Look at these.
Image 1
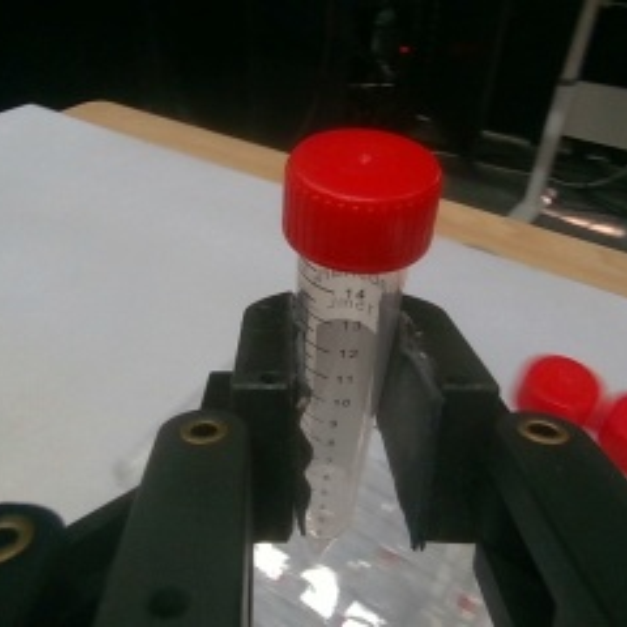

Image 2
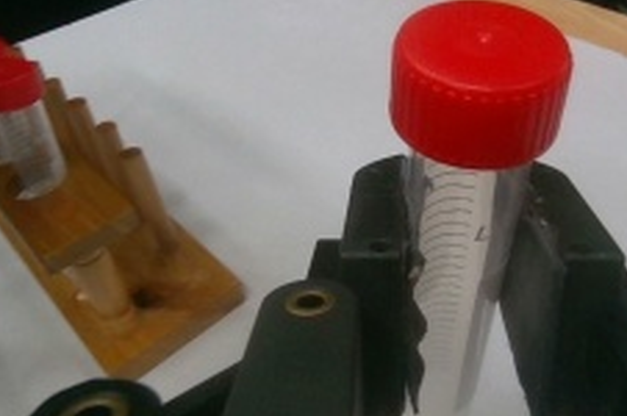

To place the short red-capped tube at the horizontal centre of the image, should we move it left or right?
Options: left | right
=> right
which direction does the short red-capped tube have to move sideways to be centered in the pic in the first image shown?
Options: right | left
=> left
